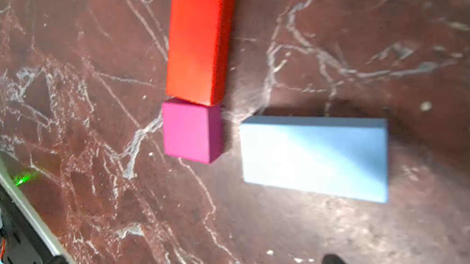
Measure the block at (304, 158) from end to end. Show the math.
Real size ≈ 6.0 cm
Edges: (241, 156), (388, 161)
Apparent size = sqrt((388 - 241)^2 + (161 - 156)^2) = 147 px
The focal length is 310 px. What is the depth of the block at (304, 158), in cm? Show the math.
Depth = focal length * real size / apparent size = 310 * 6.0 / 147 = 12.7 cm
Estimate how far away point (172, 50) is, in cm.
16.3
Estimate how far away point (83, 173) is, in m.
0.252
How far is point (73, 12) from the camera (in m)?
0.225
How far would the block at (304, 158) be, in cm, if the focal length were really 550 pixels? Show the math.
Depth = focal length * real size / apparent size = 550 * 6.0 / 147 = 22.4 cm
